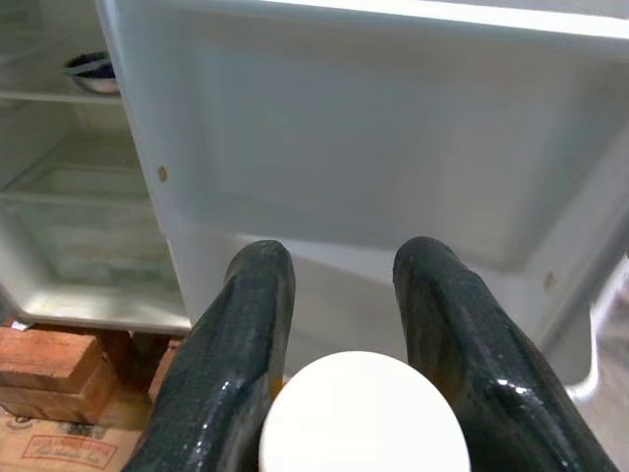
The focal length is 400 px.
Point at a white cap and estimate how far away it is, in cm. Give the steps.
Pixel: (357, 412)
Edge pixels: (269, 412), (451, 412)
Apparent size = 451 - 269 = 182 px
Actual size ≈ 2.7 cm
Distance = focal length × actual size / apparent size = 400 × 2.7 / 182 = 5.9 cm
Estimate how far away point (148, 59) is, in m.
0.30
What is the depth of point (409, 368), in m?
0.06
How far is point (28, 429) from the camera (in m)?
0.83
